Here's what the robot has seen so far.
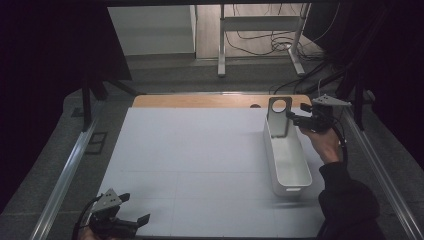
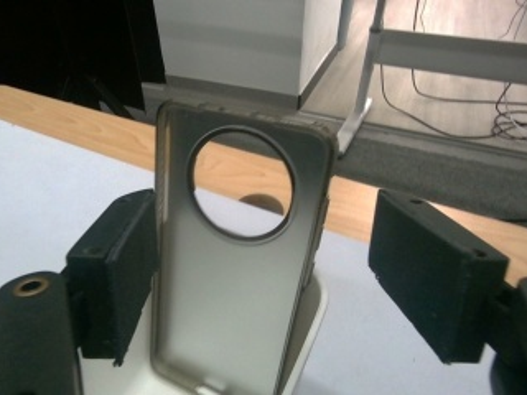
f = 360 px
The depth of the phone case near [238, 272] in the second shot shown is 17.5 cm.
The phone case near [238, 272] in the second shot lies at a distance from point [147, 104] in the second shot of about 171.0 cm.
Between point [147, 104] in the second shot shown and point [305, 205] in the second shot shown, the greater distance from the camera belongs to point [147, 104] in the second shot shown.
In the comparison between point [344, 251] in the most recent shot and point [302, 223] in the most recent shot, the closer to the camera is point [302, 223] in the most recent shot.
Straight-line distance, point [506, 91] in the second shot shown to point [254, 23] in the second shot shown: 129.9 cm.
